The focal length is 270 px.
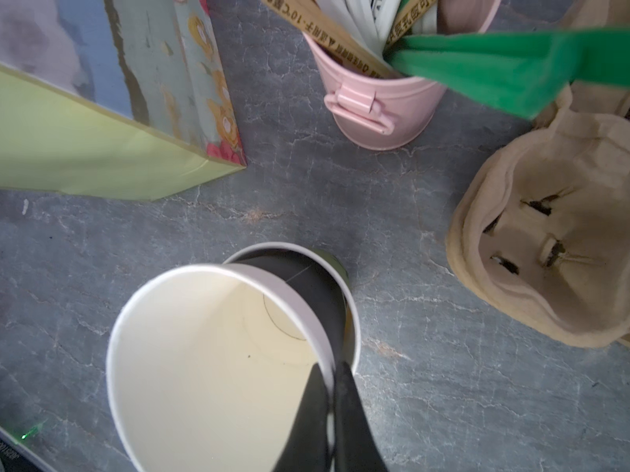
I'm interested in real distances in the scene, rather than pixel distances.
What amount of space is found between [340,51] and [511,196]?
0.154 m

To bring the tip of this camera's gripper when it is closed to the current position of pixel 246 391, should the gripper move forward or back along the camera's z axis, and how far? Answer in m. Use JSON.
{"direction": "forward", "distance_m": 0.041}

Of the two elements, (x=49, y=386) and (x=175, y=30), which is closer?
(x=175, y=30)

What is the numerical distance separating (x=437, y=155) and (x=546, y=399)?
8.18 inches

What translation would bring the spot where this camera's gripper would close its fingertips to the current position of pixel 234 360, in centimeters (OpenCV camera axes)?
(-4.5, 1.3, 4.7)

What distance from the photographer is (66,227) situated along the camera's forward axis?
0.304m

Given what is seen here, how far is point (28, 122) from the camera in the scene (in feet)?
0.392

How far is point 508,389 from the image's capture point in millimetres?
217

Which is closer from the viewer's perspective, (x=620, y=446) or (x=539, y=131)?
(x=539, y=131)

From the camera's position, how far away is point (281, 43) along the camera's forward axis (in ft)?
0.798

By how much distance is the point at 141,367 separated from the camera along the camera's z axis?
0.110 meters

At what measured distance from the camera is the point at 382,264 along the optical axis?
23.3cm

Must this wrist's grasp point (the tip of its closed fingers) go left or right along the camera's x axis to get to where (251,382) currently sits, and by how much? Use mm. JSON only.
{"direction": "left", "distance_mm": 36}

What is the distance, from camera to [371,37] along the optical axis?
155 millimetres

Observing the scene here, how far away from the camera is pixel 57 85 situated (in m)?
0.105

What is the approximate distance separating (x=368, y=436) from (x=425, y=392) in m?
0.205

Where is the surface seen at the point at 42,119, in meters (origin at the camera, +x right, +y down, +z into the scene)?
(-0.118, -0.047, 0.119)

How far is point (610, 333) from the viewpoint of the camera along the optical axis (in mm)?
140

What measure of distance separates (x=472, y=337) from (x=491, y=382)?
3.8 cm

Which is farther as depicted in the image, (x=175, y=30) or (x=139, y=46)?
(x=175, y=30)

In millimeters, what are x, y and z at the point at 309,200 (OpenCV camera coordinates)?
(-4, -31, 244)

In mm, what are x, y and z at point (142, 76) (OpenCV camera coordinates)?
(-95, -83, 149)

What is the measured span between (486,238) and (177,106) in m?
0.230

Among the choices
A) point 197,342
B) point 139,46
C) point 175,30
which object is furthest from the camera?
point 175,30

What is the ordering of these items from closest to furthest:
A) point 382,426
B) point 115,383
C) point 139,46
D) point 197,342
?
point 115,383
point 197,342
point 139,46
point 382,426

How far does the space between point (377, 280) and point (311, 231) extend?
72 mm

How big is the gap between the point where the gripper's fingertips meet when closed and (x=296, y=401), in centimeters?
5.1
